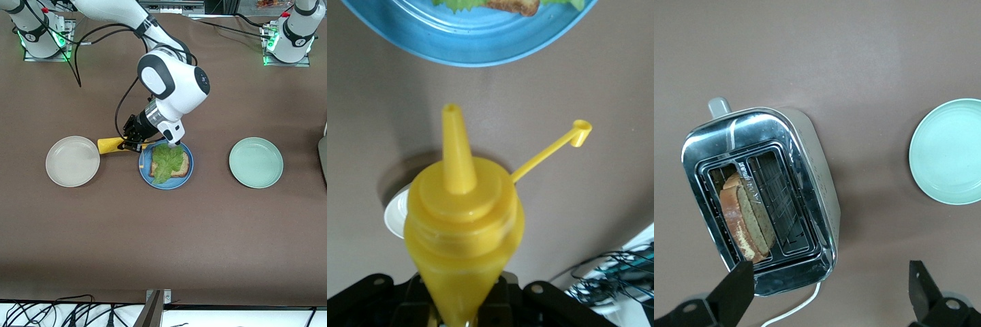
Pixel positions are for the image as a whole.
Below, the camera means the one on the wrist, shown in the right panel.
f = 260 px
L/R offset to the slice at (745,218) (centimetres) = 10.7 left
fingertip plane to the slice at (745,218) (centimetres) = 13.2
